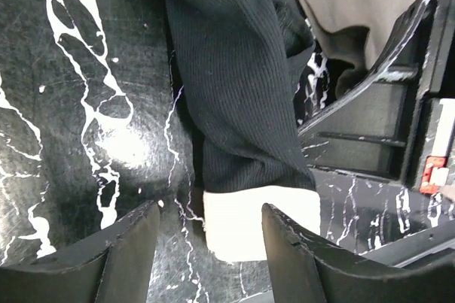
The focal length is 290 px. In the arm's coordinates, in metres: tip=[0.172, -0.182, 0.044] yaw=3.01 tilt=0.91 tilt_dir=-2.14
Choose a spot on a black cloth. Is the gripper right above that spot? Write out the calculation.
Black cloth: at (234, 35)
Going straight down, the gripper lands at: (182, 200)
Offset right in the image ~ 0.007 m
Offset up in the image ~ 0.086 m
Image right, in the arm's axes = (cos(yaw), sin(yaw)) = (cos(3.01), sin(3.01)) = (-0.991, 0.131)
Image up, in the arm's axes = (-sin(yaw), cos(yaw)) = (-0.131, -0.991)
Move = offset right * image right + offset up * image up = 0.007 * (-0.991, 0.131) + 0.086 * (-0.131, -0.991) = (-0.018, -0.084) m
Goal = tip + move = (0.172, -0.182) + (-0.018, -0.084) = (0.154, -0.266) m
Distance to move = sqrt((-0.018)**2 + (-0.084)**2) = 0.086 m
Lined up (within 0.02 m)? 0.086 >= 0.02, so no
